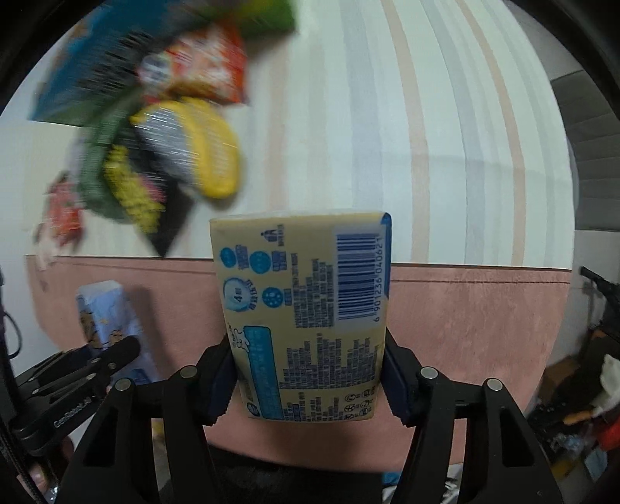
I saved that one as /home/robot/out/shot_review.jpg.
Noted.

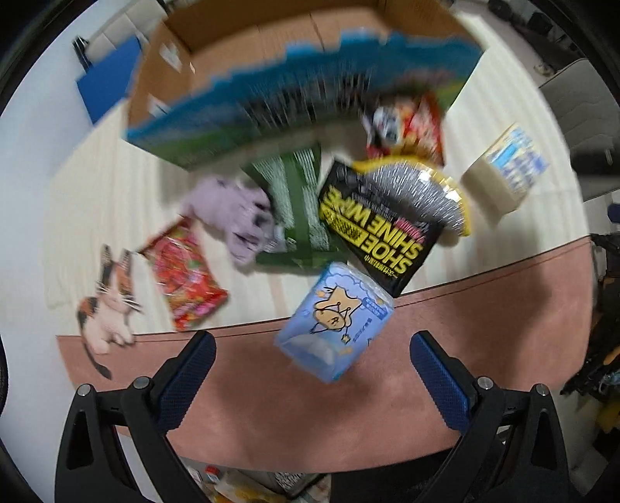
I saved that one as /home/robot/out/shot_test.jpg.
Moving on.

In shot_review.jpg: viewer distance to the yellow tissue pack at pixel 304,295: 8.0 centimetres
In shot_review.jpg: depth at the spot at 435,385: 6.4 centimetres
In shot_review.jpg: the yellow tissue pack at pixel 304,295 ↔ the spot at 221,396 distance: 4.8 centimetres
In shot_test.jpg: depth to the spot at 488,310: 24.4 centimetres
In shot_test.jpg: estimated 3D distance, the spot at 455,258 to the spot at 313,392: 24.3 centimetres
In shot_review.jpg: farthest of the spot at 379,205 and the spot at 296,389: the spot at 379,205
